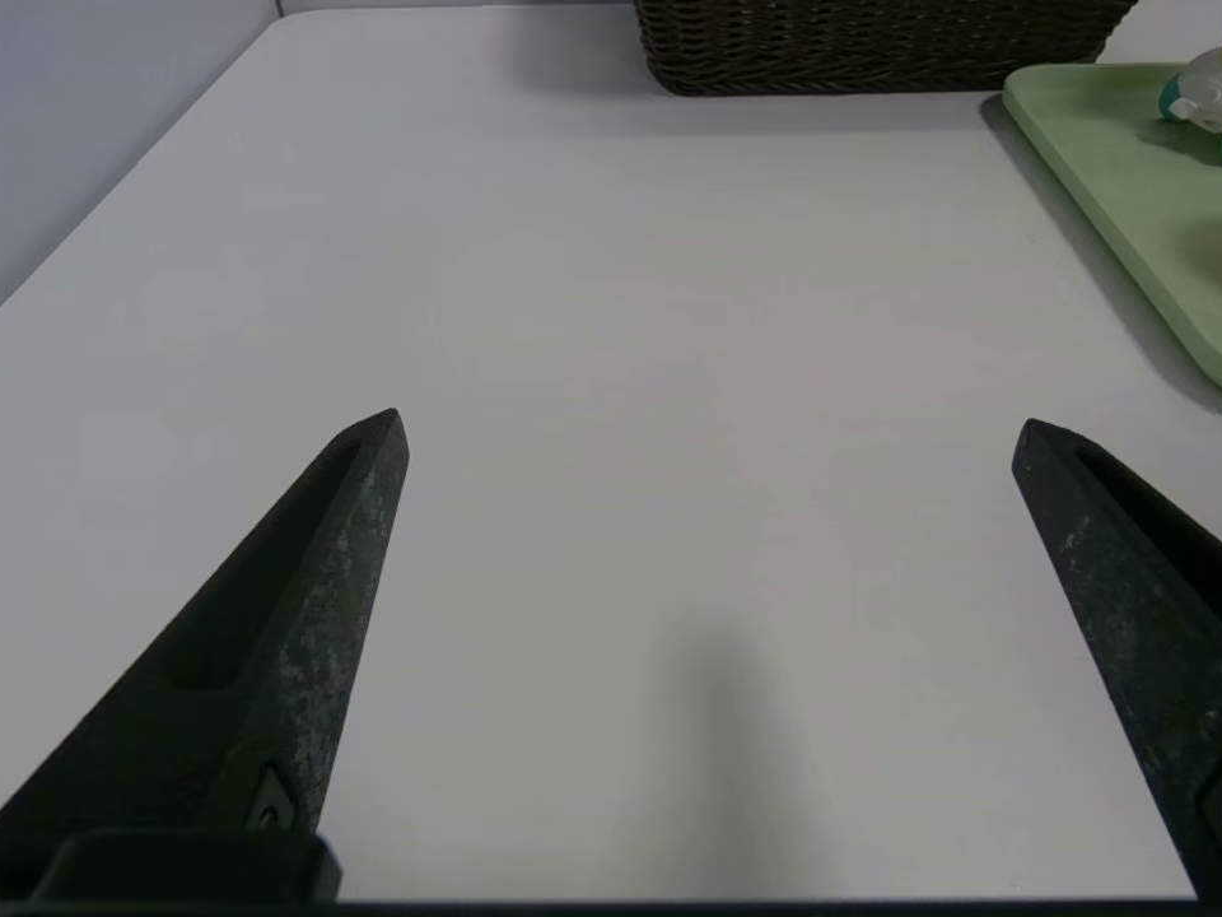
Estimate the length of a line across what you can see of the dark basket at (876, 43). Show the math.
Real size ≈ 23.7 cm
Edges: (643, 48), (1102, 48)
Apparent size = 1102 - 643 = 459 px
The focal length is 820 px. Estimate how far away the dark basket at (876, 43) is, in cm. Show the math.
Distance from the camera = focal length · real size / apparent size = 820 · 23.7 / 459 = 42.3 cm
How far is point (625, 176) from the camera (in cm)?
36.9
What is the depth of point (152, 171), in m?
0.388
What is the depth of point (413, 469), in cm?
24.3
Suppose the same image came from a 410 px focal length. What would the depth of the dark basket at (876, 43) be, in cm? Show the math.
Distance from the camera = focal length · real size / apparent size = 410 · 23.7 / 459 = 21.2 cm
